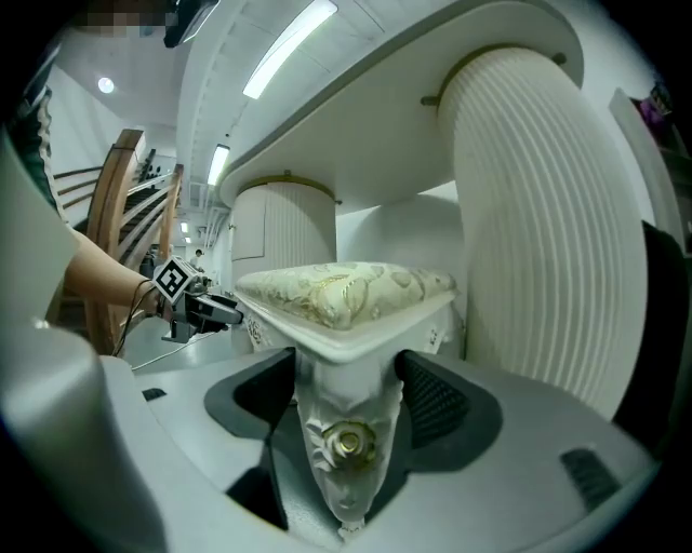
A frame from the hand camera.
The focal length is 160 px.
Check whether point x=222, y=210 lies at a greater depth than point x=355, y=169.
Yes

Estimate the distance between the camera and point x=217, y=280.
About 419.4 centimeters

Please identify which of point x=371, y=148 and point x=281, y=205 is nearest the camera.
Point x=371, y=148

How far apart are point x=217, y=280 and point x=281, y=205 in real space, point to point?
About 530.3 centimeters

What's the distance to point x=267, y=364 from the camera position?
About 6.7 centimeters

Work out how far point x=371, y=148 is from point x=412, y=253.
About 41.1 centimeters

What depth would a depth sensor at the camera report for point x=412, y=253?
About 62.2 centimeters

What's the distance between point x=222, y=210 and point x=267, y=364?
About 486.0 centimeters

